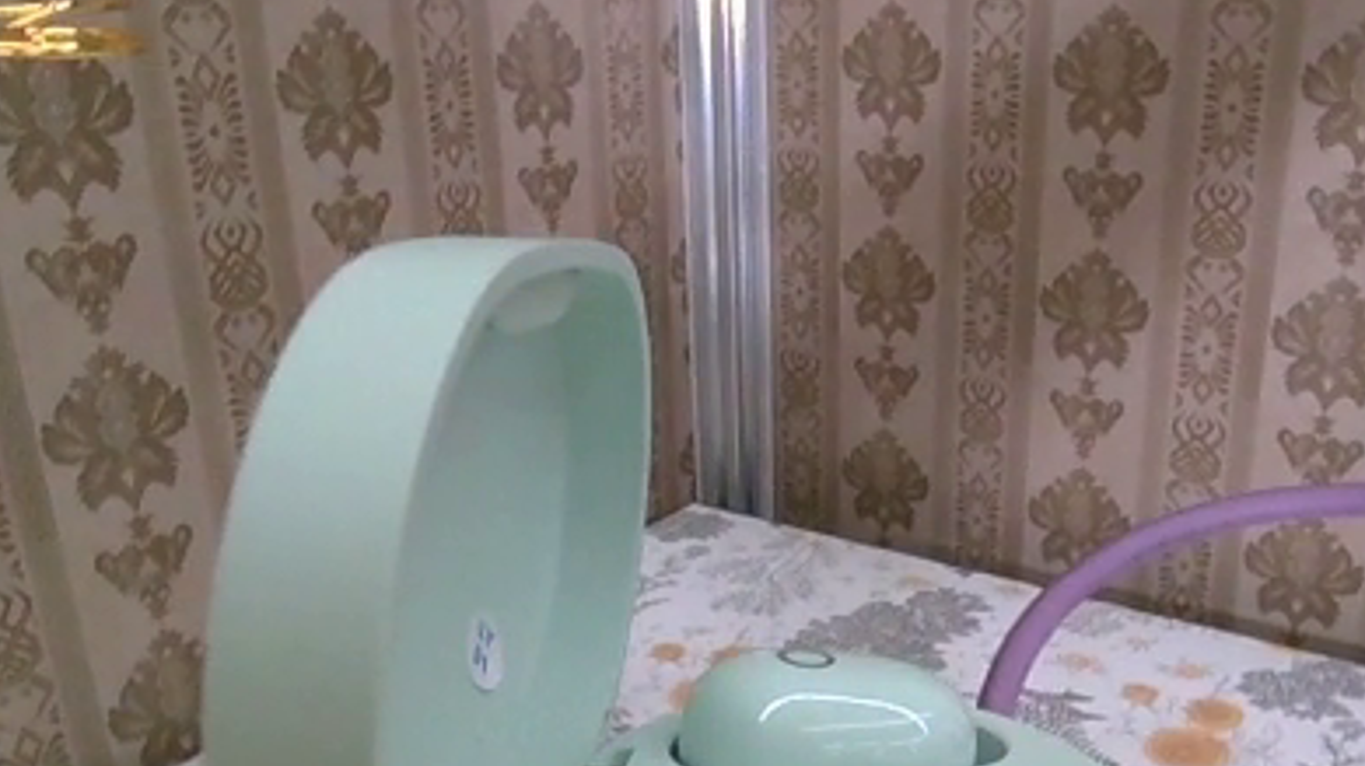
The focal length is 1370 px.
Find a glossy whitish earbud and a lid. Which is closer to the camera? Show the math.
Glossy whitish earbud: at (796, 729), depth: about 9.3 cm
Lid: at (397, 396), depth: about 6.7 cm
Compare the depths: 6.7 < 9.3
Answer: lid
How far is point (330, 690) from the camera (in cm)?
6.4
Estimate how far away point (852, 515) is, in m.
0.959
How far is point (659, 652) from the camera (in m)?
0.746
